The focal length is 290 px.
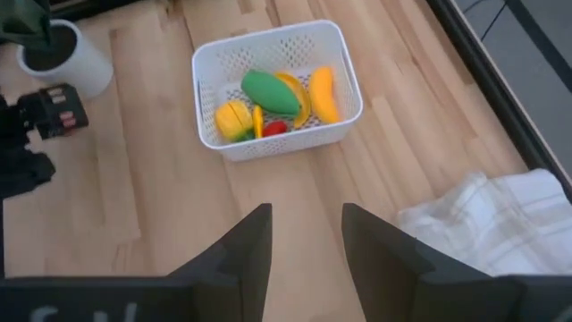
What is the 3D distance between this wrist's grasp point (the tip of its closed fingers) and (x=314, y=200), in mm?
285

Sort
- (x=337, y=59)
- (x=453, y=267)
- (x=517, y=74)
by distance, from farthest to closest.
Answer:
(x=517, y=74) > (x=337, y=59) > (x=453, y=267)

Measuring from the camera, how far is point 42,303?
0.035 m

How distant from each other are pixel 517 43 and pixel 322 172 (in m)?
1.569

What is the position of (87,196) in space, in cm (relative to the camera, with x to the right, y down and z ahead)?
(-28.8, 4.8, 42.0)

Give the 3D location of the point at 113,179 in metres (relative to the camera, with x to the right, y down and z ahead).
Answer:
(-0.250, 0.024, 0.424)

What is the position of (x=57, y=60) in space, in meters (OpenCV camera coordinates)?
(-0.321, -0.146, 0.406)

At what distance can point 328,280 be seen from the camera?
14.23 inches

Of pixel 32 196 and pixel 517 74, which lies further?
pixel 517 74

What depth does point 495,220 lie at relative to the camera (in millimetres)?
338

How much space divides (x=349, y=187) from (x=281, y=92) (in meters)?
0.159

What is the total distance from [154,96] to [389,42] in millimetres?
382

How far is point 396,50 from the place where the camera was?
449mm

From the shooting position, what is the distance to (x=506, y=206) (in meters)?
0.343

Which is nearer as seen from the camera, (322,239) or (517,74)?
(322,239)

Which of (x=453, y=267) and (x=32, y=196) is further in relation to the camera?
(x=32, y=196)

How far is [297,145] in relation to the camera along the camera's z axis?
0.384 meters

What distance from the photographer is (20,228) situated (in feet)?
1.359

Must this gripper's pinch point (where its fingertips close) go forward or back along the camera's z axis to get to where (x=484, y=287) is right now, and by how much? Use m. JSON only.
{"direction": "back", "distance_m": 0.067}

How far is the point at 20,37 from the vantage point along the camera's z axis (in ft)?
1.181

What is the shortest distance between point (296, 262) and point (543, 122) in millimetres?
1481

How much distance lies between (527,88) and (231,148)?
156.5cm

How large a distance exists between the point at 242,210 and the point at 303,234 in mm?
88

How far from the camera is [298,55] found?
16.61 inches

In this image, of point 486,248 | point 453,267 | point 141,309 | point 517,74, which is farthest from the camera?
point 517,74

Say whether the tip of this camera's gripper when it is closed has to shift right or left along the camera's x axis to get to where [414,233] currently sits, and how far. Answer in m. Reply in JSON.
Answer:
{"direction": "right", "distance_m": 0.143}

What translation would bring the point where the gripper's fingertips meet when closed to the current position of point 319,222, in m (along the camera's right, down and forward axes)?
(0.037, 0.059, 0.273)
